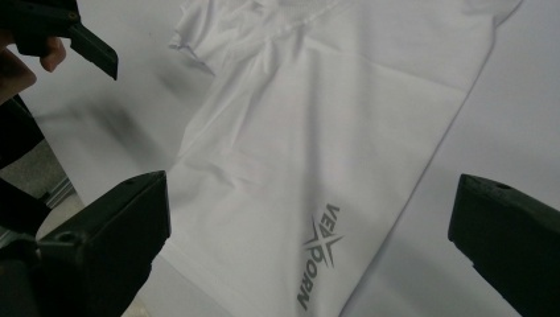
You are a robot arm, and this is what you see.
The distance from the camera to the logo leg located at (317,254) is 0.187 m.
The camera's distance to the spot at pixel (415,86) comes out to 0.216 m.
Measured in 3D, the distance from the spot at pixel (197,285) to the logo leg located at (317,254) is 0.090 m.
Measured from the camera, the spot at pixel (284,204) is 0.209 m away.
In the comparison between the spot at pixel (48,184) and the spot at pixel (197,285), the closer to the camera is the spot at pixel (197,285).
